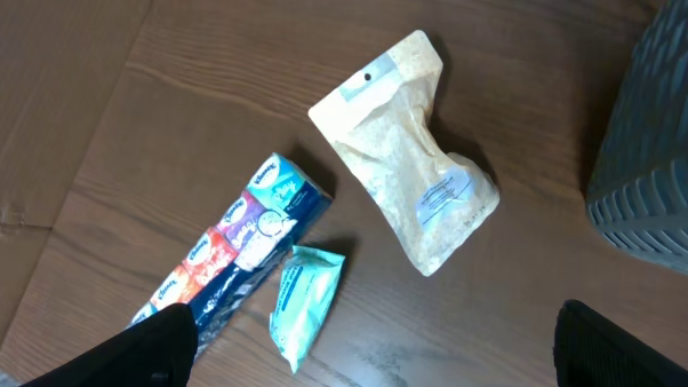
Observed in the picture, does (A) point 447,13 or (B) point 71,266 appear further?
(B) point 71,266

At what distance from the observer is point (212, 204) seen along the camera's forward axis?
0.473 meters

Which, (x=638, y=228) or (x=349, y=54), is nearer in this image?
(x=638, y=228)

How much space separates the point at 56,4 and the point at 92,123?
0.505ft

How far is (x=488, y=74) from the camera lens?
0.417 m

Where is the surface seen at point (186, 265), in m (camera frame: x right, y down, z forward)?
(-0.170, 0.077, 0.402)

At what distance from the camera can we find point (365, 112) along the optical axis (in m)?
0.422

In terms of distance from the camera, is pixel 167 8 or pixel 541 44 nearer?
pixel 541 44

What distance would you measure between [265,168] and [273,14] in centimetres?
24.0

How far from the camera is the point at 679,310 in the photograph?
0.335m

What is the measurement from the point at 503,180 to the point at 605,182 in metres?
0.105

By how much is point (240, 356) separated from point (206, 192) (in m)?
0.204

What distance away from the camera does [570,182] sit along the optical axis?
37.6 cm

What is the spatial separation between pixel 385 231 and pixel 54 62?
46.3 centimetres

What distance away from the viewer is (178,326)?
0.089 metres

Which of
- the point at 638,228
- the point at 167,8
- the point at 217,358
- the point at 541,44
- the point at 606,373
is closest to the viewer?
the point at 606,373

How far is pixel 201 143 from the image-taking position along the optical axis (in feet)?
1.618

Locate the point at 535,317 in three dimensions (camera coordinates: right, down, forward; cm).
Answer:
(18.9, 12.3, 36.3)

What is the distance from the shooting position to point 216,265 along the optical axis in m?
0.390

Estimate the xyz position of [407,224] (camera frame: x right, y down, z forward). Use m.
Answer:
(0.067, 0.033, 0.394)

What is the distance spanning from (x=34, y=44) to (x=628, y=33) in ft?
2.213

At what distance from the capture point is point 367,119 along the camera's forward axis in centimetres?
42.1

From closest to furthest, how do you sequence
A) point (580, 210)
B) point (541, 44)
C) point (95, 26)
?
point (580, 210)
point (541, 44)
point (95, 26)
